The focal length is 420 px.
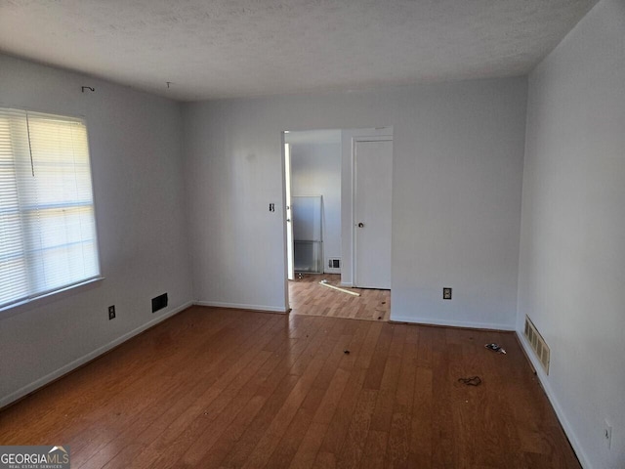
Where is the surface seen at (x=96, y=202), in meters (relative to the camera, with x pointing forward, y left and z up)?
(3.36, 1.75, 0.26)

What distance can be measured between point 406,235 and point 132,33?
2770 mm

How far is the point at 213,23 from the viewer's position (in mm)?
2113

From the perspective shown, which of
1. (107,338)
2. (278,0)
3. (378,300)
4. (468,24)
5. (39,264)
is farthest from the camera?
(378,300)

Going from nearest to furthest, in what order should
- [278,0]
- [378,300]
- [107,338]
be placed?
[278,0]
[107,338]
[378,300]

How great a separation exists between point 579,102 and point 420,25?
95 cm

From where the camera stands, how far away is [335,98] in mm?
3990

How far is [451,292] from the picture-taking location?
12.9 feet

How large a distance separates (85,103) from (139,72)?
513 mm

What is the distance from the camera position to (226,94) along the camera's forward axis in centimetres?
402

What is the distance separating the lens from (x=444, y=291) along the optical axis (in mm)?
3943

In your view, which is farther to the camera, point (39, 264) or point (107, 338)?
point (107, 338)

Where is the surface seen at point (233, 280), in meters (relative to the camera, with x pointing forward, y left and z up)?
(4.61, 0.87, -0.51)

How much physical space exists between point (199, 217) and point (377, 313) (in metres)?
2.21

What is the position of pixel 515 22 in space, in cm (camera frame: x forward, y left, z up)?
(220, -107, 112)

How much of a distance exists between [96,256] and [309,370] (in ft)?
6.39

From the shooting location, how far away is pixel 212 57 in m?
2.72

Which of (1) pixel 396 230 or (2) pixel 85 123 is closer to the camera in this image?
(2) pixel 85 123

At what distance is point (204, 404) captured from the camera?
2715 millimetres

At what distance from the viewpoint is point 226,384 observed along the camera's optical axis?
2.97m

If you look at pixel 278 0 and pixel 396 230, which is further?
pixel 396 230

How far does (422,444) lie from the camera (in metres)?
2.28

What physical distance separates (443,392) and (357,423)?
706 millimetres
